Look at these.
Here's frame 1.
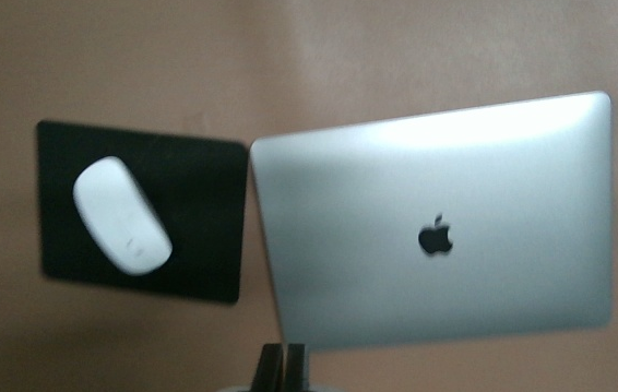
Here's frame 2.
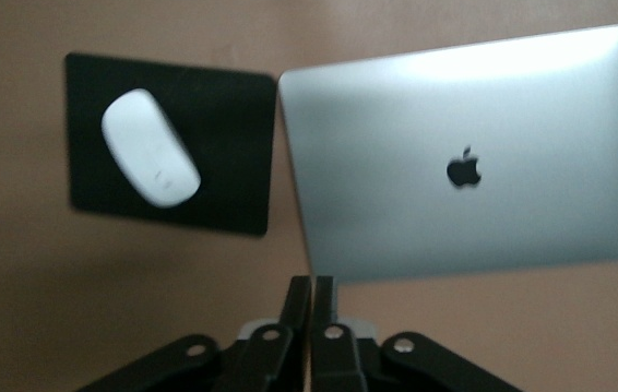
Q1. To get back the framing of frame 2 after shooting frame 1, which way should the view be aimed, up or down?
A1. Down.

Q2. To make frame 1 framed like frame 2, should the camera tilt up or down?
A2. Down.

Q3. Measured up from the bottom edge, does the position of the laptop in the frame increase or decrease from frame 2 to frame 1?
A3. Decrease.

